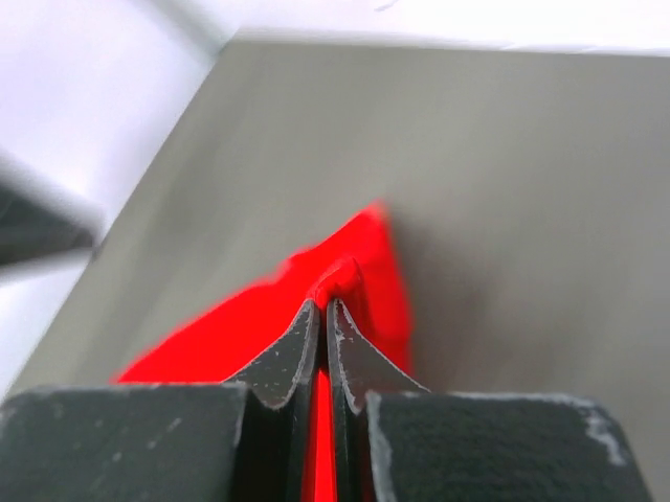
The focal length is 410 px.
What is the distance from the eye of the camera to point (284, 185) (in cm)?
34.3

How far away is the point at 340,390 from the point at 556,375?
0.15m

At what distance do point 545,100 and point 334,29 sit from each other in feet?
0.72

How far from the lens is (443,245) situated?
0.786ft

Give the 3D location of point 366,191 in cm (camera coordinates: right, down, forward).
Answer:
(2.2, -4.4, 28.9)

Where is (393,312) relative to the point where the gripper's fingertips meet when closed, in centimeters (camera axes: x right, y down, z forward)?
(3.7, 1.3, 8.4)

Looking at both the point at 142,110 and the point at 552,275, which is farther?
the point at 142,110

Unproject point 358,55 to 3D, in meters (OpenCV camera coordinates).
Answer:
(0.021, -0.172, 0.354)

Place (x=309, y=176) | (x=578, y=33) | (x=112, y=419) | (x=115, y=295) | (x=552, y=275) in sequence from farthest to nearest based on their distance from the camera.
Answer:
(x=115, y=295) > (x=309, y=176) > (x=578, y=33) > (x=552, y=275) > (x=112, y=419)

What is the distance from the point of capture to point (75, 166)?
20.29 inches

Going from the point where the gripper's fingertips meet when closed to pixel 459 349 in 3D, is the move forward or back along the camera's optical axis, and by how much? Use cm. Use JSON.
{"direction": "forward", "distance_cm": 6.2}

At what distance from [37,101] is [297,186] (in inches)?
14.20

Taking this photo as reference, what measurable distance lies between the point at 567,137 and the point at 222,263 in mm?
267

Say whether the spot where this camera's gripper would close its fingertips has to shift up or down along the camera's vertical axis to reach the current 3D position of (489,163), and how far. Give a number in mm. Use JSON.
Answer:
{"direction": "up", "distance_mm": 74}

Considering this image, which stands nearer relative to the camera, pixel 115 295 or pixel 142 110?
pixel 115 295

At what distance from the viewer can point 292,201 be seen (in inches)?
12.96

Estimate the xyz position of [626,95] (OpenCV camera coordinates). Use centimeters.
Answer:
(15.3, -8.4, 21.3)

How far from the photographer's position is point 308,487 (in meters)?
0.07

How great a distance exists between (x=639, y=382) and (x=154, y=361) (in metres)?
0.33

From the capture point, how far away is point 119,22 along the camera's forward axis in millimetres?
488

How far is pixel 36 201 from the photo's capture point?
0.26 metres

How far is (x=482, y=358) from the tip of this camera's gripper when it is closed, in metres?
0.10

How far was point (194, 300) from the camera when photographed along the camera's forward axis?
0.35 m

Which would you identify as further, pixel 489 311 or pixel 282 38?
pixel 282 38

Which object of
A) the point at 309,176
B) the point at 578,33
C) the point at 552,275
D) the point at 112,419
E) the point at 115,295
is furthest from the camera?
the point at 115,295

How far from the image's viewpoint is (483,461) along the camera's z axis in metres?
0.03

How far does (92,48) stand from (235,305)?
39.2 centimetres
